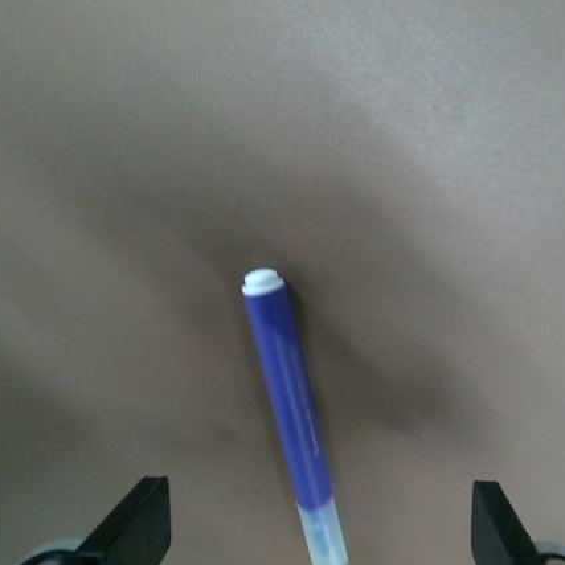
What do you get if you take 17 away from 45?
28
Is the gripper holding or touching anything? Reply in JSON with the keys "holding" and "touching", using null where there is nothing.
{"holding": null, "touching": null}
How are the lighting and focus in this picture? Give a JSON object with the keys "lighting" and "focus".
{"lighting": "dim and uneven, with soft shadows across the middle", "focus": "slightly soft"}
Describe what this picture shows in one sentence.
A blue and white pen or marker lies on a plain greyish-beige surface, with two black gripper fingertips showing at the bottom corners.
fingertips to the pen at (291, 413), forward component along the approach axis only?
34mm
